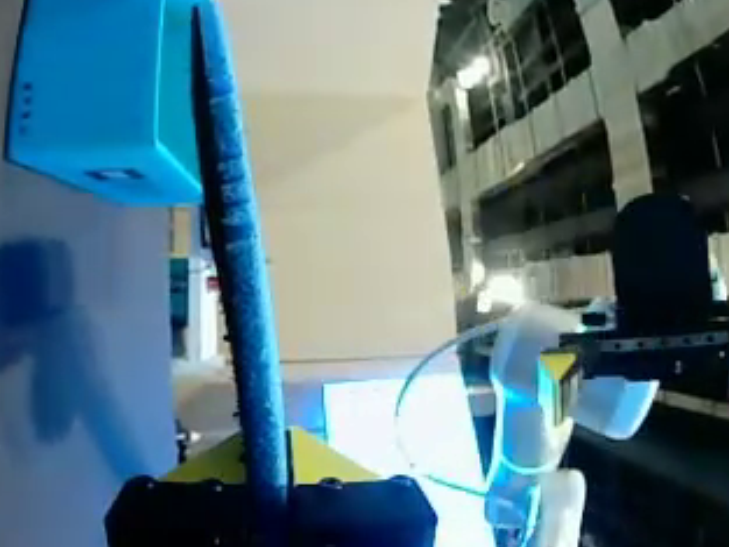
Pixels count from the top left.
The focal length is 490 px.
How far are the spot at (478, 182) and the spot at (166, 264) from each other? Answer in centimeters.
625 centimetres
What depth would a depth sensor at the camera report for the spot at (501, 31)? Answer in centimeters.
599 centimetres
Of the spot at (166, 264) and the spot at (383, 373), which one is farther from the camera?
The spot at (383, 373)
